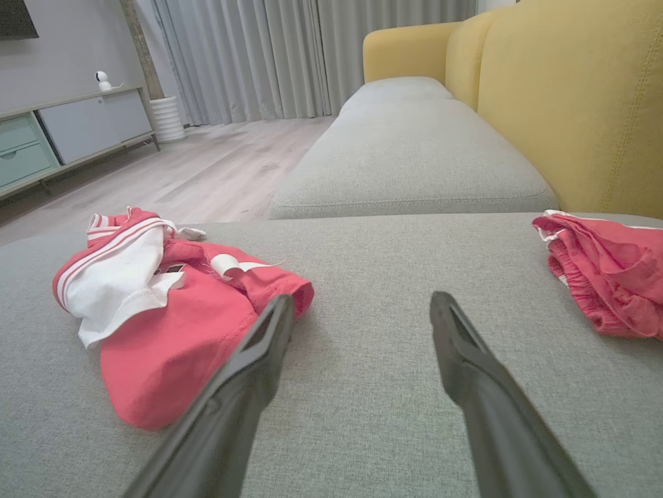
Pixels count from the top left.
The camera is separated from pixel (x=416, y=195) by 0.60 m.
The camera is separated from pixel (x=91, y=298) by 0.27 m.
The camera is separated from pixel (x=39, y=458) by 0.21 m.
